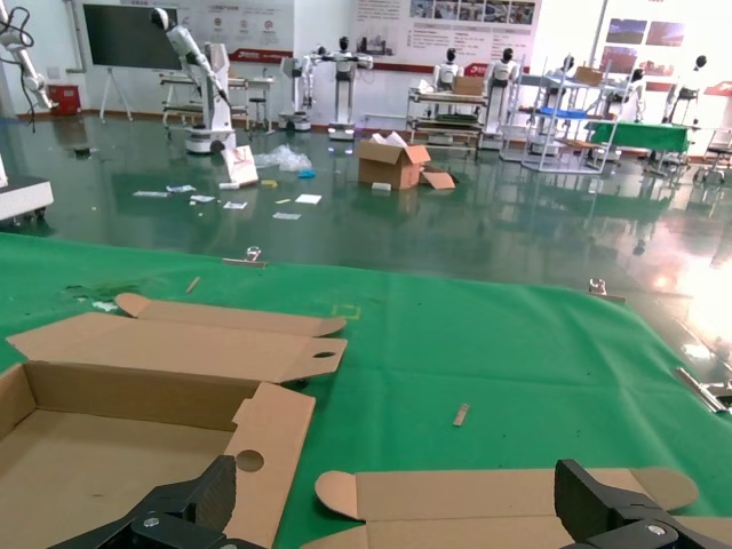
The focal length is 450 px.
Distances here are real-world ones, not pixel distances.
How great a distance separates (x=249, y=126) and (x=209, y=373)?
5.909 m

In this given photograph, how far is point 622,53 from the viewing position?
16.982ft

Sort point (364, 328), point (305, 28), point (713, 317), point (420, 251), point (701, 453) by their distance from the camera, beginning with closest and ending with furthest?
1. point (701, 453)
2. point (364, 328)
3. point (713, 317)
4. point (420, 251)
5. point (305, 28)

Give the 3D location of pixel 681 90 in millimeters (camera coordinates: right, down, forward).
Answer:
(3572, -2132, 5060)

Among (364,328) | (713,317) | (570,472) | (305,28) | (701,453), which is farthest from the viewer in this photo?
(305,28)

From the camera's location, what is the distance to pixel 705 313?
2.344m

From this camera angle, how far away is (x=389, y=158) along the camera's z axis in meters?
4.048

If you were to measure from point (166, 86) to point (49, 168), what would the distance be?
229.6cm

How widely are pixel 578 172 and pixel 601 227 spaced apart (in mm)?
1699

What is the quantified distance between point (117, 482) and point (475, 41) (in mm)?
6114

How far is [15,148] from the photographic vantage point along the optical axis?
441.0cm

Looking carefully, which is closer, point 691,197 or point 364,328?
point 364,328

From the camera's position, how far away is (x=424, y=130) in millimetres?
5543

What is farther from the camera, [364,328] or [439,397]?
[364,328]

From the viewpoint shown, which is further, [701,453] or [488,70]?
[488,70]

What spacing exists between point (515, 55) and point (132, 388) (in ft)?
19.847

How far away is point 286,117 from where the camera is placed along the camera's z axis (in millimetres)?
5883

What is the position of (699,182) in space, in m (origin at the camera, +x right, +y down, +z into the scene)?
(3.819, -1.097, 5.112)

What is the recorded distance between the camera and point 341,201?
373.6 cm

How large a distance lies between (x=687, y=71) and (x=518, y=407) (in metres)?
6.283

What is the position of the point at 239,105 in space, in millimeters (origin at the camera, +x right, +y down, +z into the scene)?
(-1592, -2122, 5513)

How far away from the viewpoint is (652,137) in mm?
4803

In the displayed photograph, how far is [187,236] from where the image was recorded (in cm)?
291.4
